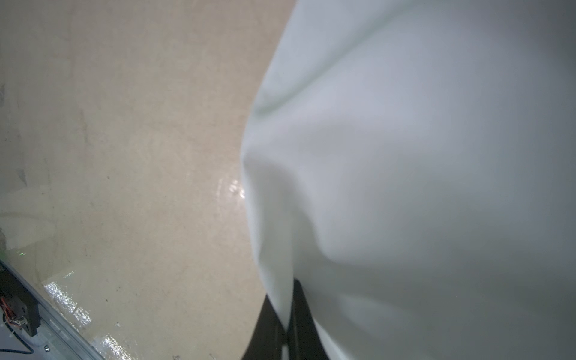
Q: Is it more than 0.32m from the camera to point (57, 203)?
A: no
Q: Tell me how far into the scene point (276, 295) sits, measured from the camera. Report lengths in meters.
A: 0.082m
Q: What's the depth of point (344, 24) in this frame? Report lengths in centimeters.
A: 6.4cm
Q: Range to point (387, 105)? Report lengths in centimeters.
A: 6.6cm
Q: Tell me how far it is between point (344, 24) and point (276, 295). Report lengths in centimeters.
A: 9.4cm
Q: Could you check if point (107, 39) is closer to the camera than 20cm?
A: yes
